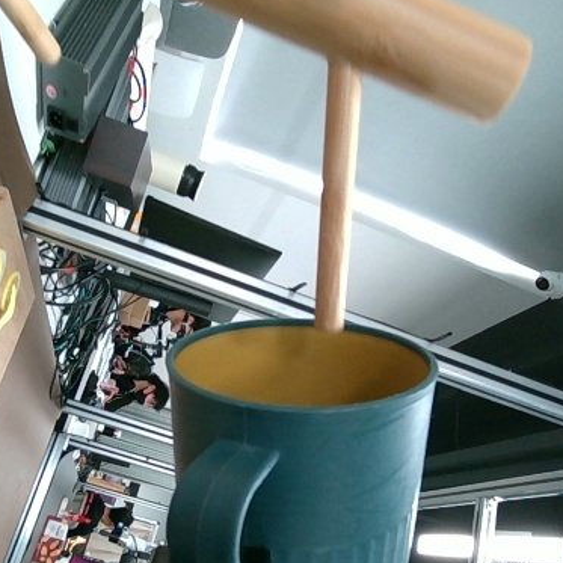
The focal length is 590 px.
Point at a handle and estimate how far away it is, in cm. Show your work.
Location: (341, 132)
Opposite edges: (328, 331), (346, 64)
Size in pixels = sqrt((346 - 328)^2 + (331 - 64)^2) = 268 px
True size: about 7.6 cm
Distance from the camera = focal length * true size / size in pixels = 590 * 7.6 / 268 = 16.7 cm
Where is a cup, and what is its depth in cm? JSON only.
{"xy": [301, 420], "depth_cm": 13.4}
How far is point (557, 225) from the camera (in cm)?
334.9
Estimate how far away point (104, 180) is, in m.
0.805
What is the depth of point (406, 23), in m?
0.144
